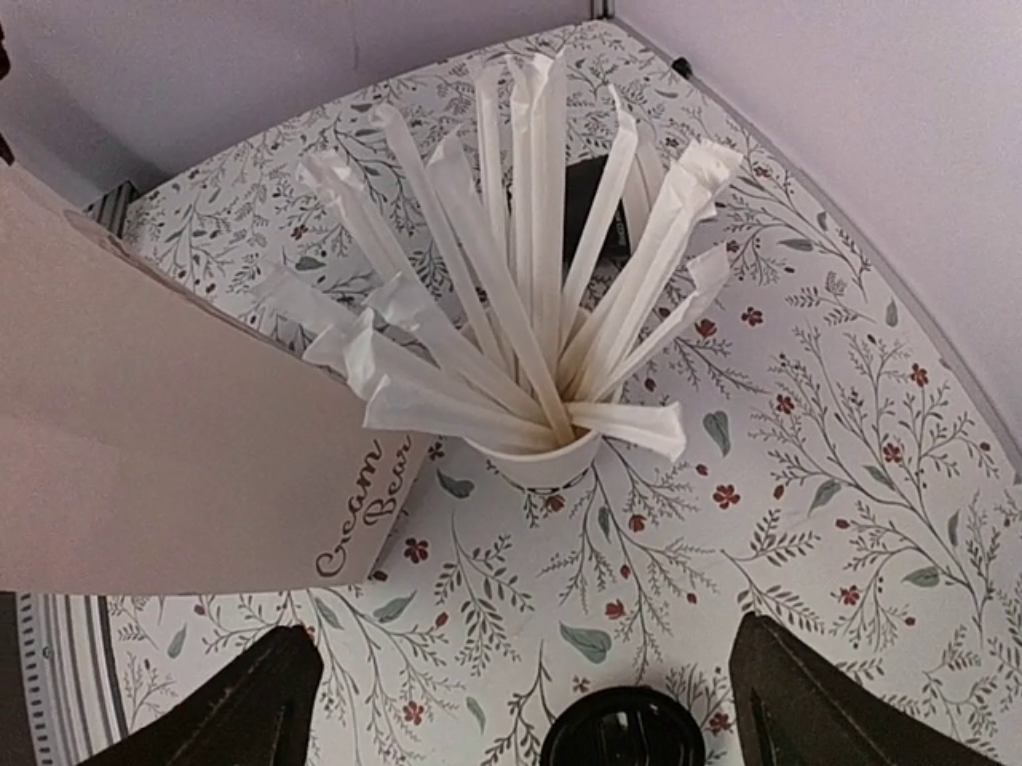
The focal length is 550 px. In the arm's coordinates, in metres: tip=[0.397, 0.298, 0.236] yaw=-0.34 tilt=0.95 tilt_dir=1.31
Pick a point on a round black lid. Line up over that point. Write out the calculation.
Round black lid: at (626, 725)
Where the gripper would land: (564, 656)
Offset right in the image ≈ 0.034 m
Offset up in the image ≈ -0.043 m
Image right, in the arm's axes = (cos(yaw), sin(yaw)) = (cos(-0.34), sin(-0.34)) = (0.943, -0.333)
Image up, in the arm's axes = (-sin(yaw), cos(yaw)) = (0.333, 0.943)
Move = offset right × image right + offset up × image up = 0.034 × (0.943, -0.333) + (-0.043) × (0.333, 0.943) = (0.018, -0.052) m
Target = tip + move = (0.397, 0.298) + (0.018, -0.052) = (0.415, 0.246) m
Length of the move = √(0.018² + (-0.052)²) = 0.055 m
Lined up before the move (within 0.02 m)? 0.055 ≥ 0.02, so no
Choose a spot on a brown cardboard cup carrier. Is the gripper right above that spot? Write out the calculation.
Brown cardboard cup carrier: at (182, 458)
Where the gripper would land: (564, 656)
Offset right in the image ≈ -0.121 m
Offset up in the image ≈ 0.058 m
Image right, in the arm's axes = (cos(yaw), sin(yaw)) = (cos(-0.34), sin(-0.34)) = (0.943, -0.333)
Image up, in the arm's axes = (-sin(yaw), cos(yaw)) = (0.333, 0.943)
Move = offset right × image right + offset up × image up = -0.121 × (0.943, -0.333) + 0.058 × (0.333, 0.943) = (-0.095, 0.095) m
Target = tip + move = (0.397, 0.298) + (-0.095, 0.095) = (0.302, 0.393) m
Length of the move = √((-0.095)² + 0.095²) = 0.134 m
Lined up (within 0.02 m)? 0.134 ≥ 0.02, so no
